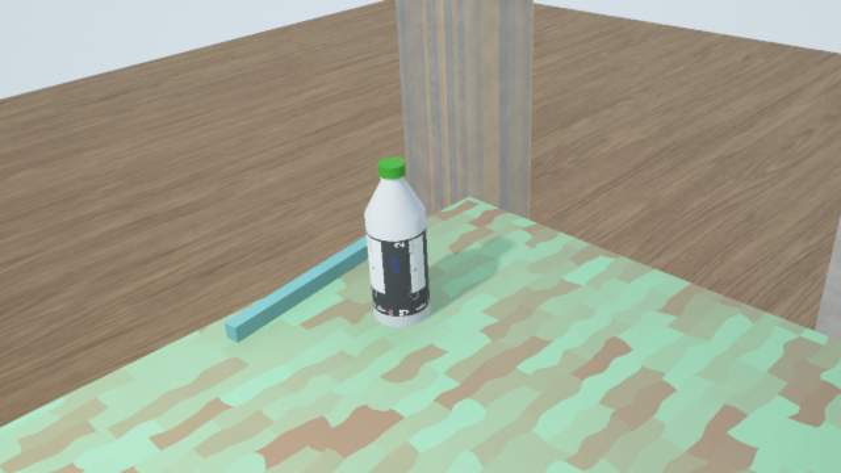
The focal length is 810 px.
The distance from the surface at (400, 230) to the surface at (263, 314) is 205 millimetres.
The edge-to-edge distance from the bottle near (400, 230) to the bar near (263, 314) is 83 millimetres.
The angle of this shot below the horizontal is 29 deg.
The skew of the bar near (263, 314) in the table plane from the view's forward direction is 40 deg.
